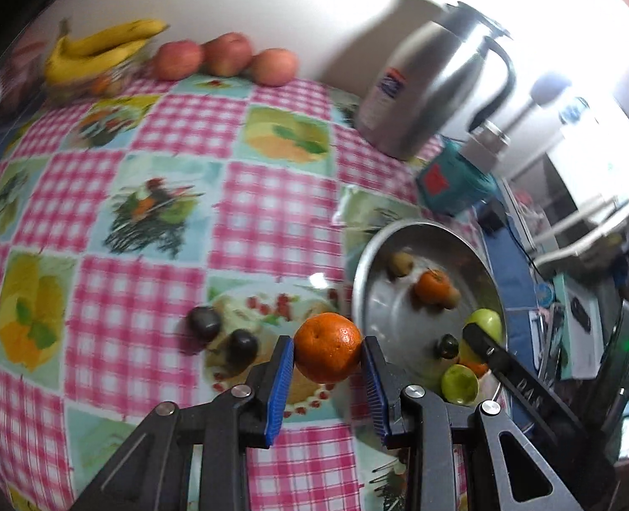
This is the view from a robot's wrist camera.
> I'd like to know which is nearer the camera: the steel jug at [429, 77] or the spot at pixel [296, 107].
steel jug at [429, 77]
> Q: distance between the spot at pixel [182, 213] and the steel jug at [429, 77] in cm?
31.7
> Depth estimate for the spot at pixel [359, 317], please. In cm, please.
18.5
